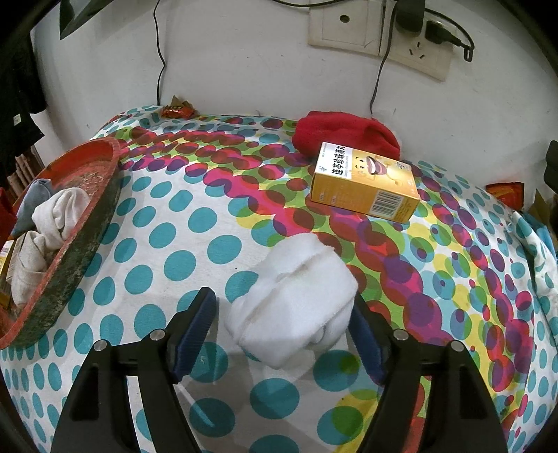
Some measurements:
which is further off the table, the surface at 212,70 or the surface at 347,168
surface at 212,70

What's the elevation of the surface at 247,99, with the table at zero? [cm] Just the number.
3

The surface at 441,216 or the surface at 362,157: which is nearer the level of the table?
surface at 441,216

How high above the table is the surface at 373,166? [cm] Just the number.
3

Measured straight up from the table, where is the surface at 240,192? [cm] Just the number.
0

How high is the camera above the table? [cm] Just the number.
12

